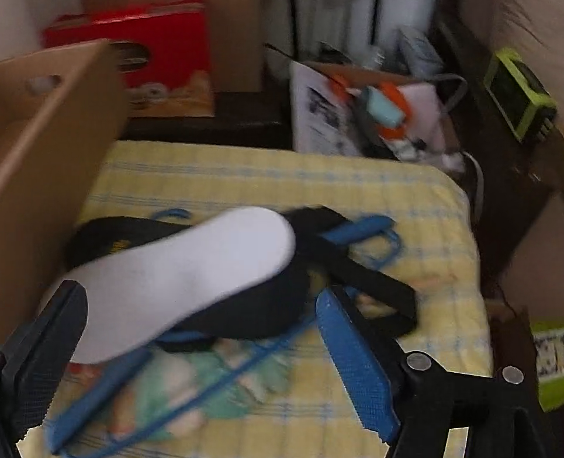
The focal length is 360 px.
Q1. What is the depth value of pixel (465, 148)? I need it in cm.
A1. 63.4 cm.

Q2. More than 60 cm between the camera and pixel (274, 41)? (Y/N)
A2. Y.

Q3. Which has more distance from the camera: pixel (256, 23) or pixel (408, 205)?
A3. Pixel (256, 23).

Q4. What's the distance from my viewpoint to pixel (367, 342)? I need it in cm.
A4. 8.7 cm.

Q5. So how far is pixel (367, 342) from pixel (408, 205)? I need it in cm.
A5. 29.7 cm.

Q6. How far from the camera would you say pixel (92, 170) is? I need it in cm.
A6. 34.1 cm.

Q7. depth of pixel (106, 103)
I need it in cm.
A7. 35.3 cm.

